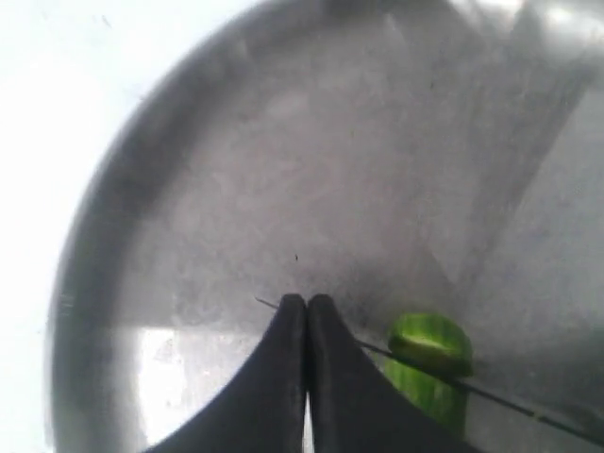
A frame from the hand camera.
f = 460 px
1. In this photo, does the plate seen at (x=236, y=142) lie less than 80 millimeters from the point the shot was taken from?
no
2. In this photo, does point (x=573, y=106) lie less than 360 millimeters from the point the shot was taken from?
yes
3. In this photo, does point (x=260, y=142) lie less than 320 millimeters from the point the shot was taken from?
yes
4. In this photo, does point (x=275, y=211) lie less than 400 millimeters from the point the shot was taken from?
yes
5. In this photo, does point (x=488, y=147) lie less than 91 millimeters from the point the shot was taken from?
no
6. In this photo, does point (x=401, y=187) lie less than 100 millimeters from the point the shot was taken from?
no
